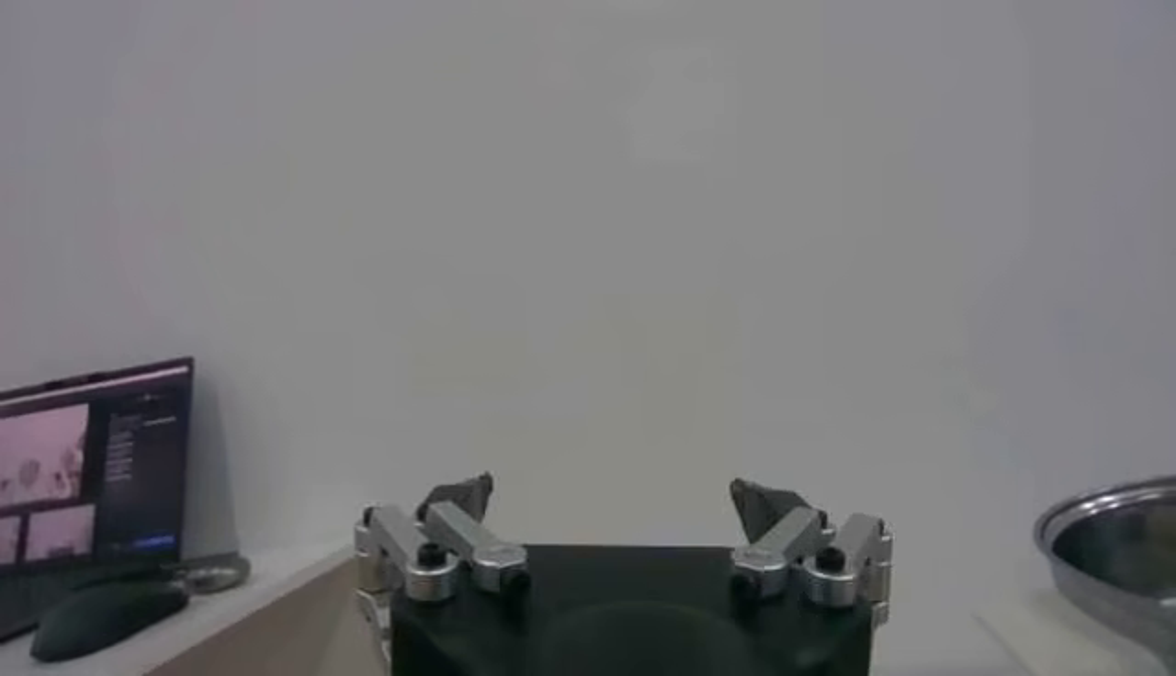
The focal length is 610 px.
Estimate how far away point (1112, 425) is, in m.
0.558
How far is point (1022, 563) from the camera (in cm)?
57.5
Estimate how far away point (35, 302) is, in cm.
82.2
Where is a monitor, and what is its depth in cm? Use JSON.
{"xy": [90, 460], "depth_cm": 75.6}
